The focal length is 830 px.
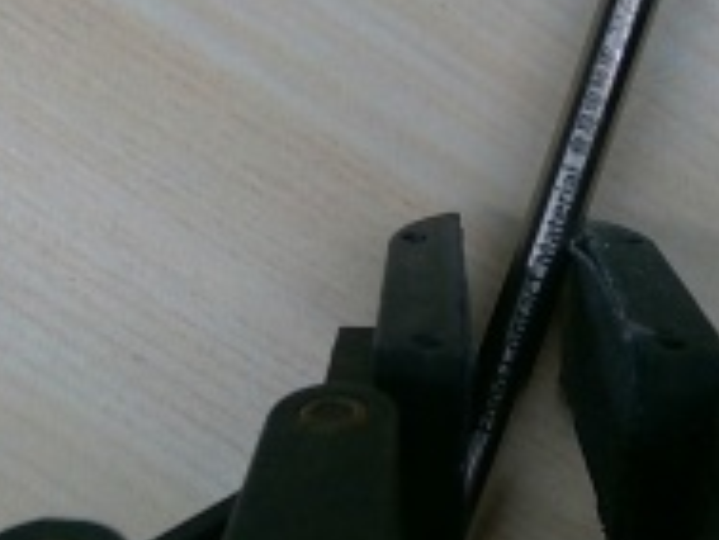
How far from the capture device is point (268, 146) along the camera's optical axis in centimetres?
11.9

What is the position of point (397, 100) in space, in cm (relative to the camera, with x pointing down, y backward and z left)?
(-2.4, -11.6, -0.6)

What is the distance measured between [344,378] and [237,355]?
0.147 feet

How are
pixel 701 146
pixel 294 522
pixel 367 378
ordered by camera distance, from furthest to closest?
pixel 701 146 > pixel 367 378 > pixel 294 522

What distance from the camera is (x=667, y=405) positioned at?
2.79 inches

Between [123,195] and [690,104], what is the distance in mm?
81

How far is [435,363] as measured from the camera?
74 mm

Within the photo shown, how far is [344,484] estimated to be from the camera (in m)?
0.063

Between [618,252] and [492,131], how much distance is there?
35mm

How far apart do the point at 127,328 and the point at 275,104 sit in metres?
0.039

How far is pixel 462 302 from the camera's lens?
8.0cm

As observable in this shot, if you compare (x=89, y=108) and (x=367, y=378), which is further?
(x=89, y=108)

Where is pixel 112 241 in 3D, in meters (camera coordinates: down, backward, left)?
(-0.004, -0.124, 0.035)

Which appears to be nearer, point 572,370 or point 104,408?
point 572,370

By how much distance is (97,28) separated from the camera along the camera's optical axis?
0.121m

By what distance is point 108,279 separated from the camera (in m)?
0.125

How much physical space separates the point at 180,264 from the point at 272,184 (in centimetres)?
1.8

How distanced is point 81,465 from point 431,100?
0.244ft

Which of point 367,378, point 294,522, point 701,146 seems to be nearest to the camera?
point 294,522

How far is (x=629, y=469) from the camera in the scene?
0.241ft

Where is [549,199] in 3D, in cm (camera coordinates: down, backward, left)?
(-0.8, -8.8, -2.1)

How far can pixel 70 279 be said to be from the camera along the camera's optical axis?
12.5cm

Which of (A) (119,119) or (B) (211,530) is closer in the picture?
(B) (211,530)
